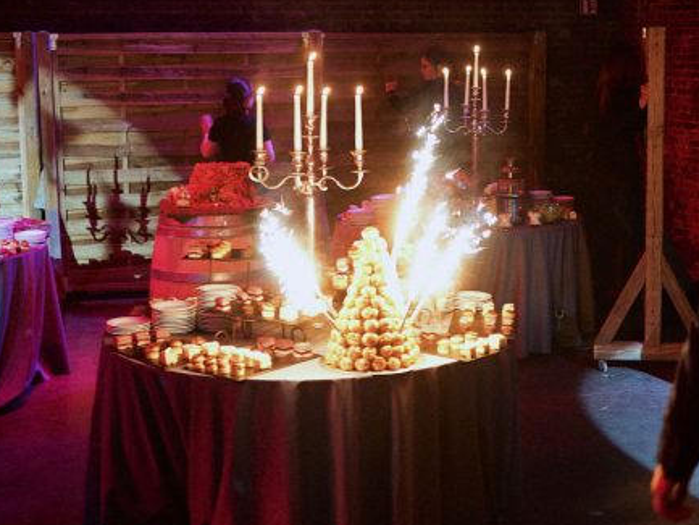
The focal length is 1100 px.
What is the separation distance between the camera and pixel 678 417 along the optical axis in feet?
5.96

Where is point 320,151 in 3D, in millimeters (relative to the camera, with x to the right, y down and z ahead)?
(-93, -364, 3592)

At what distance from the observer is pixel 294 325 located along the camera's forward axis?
161 inches

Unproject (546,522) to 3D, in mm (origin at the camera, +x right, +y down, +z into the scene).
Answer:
(788, 1034, 4418)

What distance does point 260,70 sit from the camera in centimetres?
892

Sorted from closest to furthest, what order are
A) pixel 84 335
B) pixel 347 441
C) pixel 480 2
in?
pixel 347 441 → pixel 84 335 → pixel 480 2

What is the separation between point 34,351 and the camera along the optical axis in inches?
244

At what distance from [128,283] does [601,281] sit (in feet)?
12.2

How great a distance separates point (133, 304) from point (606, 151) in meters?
3.72

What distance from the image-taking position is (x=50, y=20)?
8.73 m

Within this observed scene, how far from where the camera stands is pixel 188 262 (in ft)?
18.6

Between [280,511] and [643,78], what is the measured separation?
647cm

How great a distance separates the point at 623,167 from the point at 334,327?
14.5 feet

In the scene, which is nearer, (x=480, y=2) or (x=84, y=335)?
(x=84, y=335)

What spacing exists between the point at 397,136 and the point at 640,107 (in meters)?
2.32

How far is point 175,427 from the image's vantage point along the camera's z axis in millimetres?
4056

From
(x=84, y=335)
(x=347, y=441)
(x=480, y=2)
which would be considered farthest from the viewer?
(x=480, y=2)

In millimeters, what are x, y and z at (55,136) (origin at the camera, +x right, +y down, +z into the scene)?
(-2244, -976, 8639)

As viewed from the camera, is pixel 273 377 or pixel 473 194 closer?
pixel 273 377

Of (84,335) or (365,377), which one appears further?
(84,335)

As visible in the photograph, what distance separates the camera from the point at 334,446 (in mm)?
3680

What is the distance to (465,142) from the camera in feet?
29.2

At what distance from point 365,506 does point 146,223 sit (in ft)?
18.1
